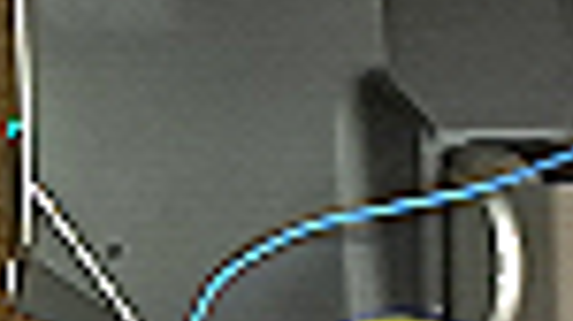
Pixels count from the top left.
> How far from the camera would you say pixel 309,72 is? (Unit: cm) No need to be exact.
The camera is 45 centimeters from pixel 309,72.
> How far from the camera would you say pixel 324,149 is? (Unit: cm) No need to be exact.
The camera is 45 centimeters from pixel 324,149.
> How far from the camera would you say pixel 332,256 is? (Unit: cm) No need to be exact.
The camera is 43 centimeters from pixel 332,256.
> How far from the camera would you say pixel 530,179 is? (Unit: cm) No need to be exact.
The camera is 40 centimeters from pixel 530,179.
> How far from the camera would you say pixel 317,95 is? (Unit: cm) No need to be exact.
The camera is 45 centimeters from pixel 317,95.
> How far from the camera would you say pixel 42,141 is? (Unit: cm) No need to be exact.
The camera is 40 centimeters from pixel 42,141.
